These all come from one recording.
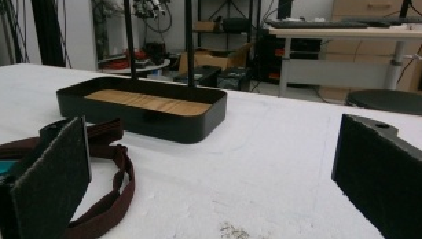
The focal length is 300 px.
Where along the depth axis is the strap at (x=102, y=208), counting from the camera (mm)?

188

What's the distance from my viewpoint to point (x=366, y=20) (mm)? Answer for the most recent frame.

1602

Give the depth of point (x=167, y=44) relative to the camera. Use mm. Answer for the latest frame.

3454

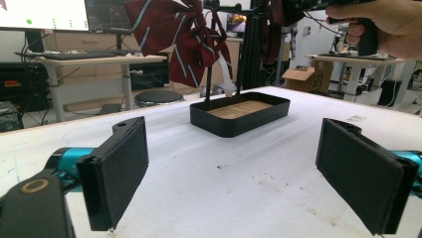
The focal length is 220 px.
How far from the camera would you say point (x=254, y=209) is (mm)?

186

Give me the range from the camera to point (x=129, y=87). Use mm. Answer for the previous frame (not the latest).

416

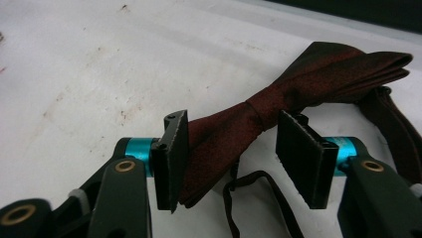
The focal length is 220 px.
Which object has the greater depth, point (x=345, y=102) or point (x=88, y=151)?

point (x=88, y=151)

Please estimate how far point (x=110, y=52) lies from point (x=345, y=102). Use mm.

179

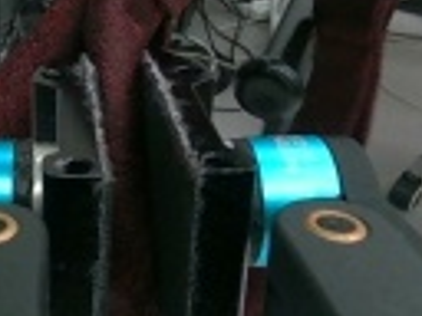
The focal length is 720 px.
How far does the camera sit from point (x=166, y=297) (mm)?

90

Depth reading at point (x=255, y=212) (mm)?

82

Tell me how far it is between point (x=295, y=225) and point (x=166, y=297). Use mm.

24

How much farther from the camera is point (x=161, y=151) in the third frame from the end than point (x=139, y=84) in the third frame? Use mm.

115

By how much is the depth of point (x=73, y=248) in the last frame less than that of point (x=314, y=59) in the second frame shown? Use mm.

1862

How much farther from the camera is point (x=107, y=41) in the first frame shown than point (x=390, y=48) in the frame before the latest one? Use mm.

2962

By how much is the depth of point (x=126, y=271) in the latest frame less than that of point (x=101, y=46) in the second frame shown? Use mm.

2180

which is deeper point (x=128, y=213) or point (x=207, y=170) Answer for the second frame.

point (x=207, y=170)

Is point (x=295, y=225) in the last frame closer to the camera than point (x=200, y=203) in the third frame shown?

Yes.

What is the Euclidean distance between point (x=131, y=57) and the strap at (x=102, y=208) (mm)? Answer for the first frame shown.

262

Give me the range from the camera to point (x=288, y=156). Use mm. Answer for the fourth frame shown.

87

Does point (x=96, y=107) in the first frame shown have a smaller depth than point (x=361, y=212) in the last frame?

No.

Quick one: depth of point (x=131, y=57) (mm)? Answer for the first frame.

403

